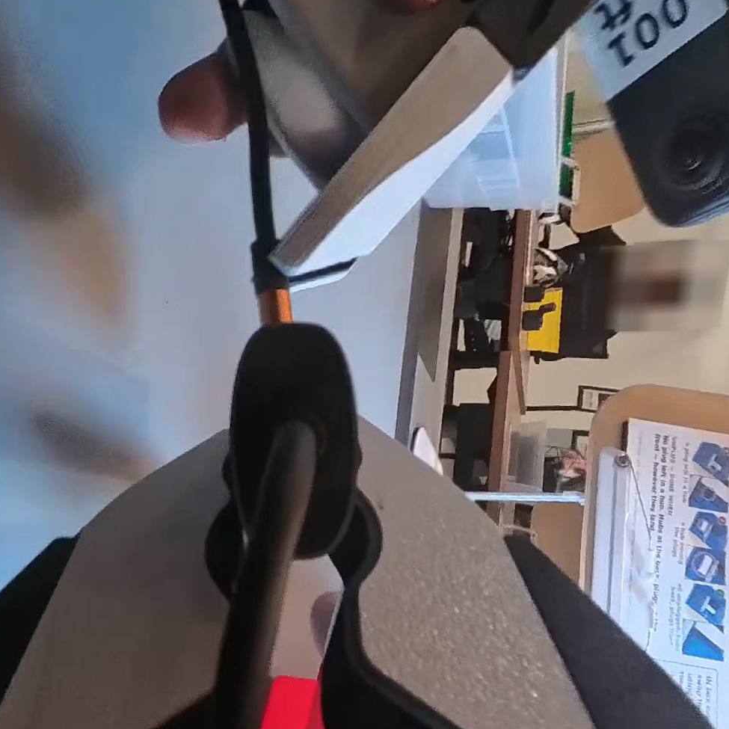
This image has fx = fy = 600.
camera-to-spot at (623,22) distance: 8 in
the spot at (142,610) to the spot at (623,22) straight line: 9 in
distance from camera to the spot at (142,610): 3 in
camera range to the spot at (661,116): 8 in
